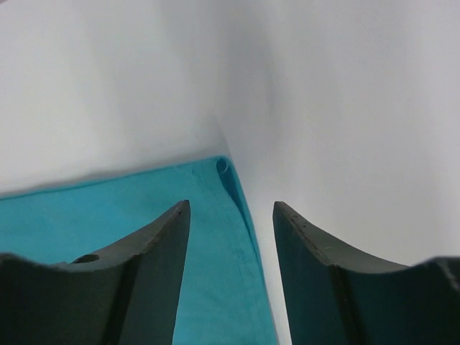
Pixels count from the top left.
Give the depth of the teal cloth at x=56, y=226 relative to the camera.

235 mm

The teal cloth is to the right of the end effector, true? Reply YES or NO.

NO

